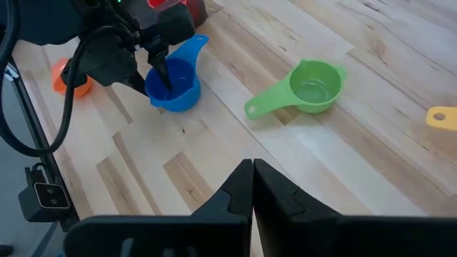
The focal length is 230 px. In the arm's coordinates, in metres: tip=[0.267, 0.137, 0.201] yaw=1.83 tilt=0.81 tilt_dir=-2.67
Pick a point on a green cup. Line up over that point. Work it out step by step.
Green cup: pixel (308, 89)
Going straight down, the gripper lands at: (275, 208)
Gap right in the picture ≈ 0.063 m
Gap up in the picture ≈ 0.167 m
Picture right, in the arm's axes = (cos(yaw), sin(yaw)) = (cos(1.83), sin(1.83)) = (-0.256, 0.967)
Picture up, in the arm's axes = (-sin(yaw), cos(yaw)) = (-0.967, -0.256)
Move = gap right × picture right + gap up × picture up = 0.063 × (-0.256, 0.967) + 0.167 × (-0.967, -0.256) = (-0.178, 0.018) m
New position = tip + move = (0.267, 0.137) + (-0.178, 0.018) = (0.089, 0.155) m
Distance to move = √((-0.178)² + 0.018²) = 0.179 m
Lined up before the move (within 0.02 m)? 0.179 ≥ 0.02, so no
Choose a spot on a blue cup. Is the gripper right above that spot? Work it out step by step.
Blue cup: pixel (176, 100)
Going straight down, the gripper lands at: (275, 208)
Gap right in the picture ≈ -0.125 m
Gap up in the picture ≈ 0.145 m
Picture right, in the arm's axes = (cos(yaw), sin(yaw)) = (cos(1.83), sin(1.83)) = (-0.256, 0.967)
Picture up, in the arm's axes = (-sin(yaw), cos(yaw)) = (-0.967, -0.256)
Move = gap right × picture right + gap up × picture up = -0.125 × (-0.256, 0.967) + 0.145 × (-0.967, -0.256) = (-0.108, -0.158) m
New position = tip + move = (0.267, 0.137) + (-0.108, -0.158) = (0.159, -0.021) m
Distance to move = √((-0.108)² + (-0.158)²) = 0.191 m
Lined up (within 0.02 m)? 0.191 ≥ 0.02, so no
